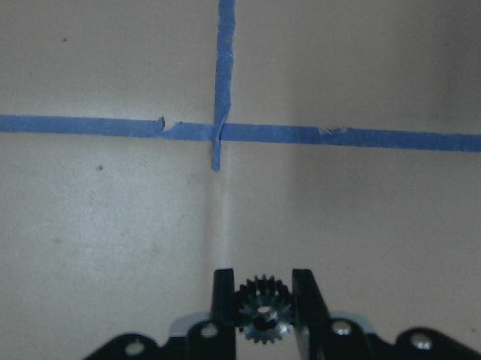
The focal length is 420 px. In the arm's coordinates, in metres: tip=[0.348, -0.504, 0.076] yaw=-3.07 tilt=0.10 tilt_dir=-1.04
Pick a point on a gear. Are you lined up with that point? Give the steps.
Gear: at (264, 298)
Where the gripper would land: (262, 295)
Gap right in the picture ≈ 0.001 m
Gap up in the picture ≈ 0.005 m
Picture right, in the arm's axes = (cos(yaw), sin(yaw)) = (cos(-3.07), sin(-3.07)) = (-0.997, -0.072)
Picture up, in the arm's axes = (-sin(yaw), cos(yaw)) = (0.072, -0.997)
Move = gap right * picture right + gap up * picture up = 0.001 * (-0.997, -0.072) + 0.005 * (0.072, -0.997) = (-0.001, -0.005) m
Target = tip + move = (0.348, -0.504) + (-0.001, -0.005) = (0.347, -0.509) m
Distance to move = sqrt((-0.001)^2 + (-0.005)^2) = 0.005 m
Lined up (within 0.02 m)? 0.005 < 0.02, so yes
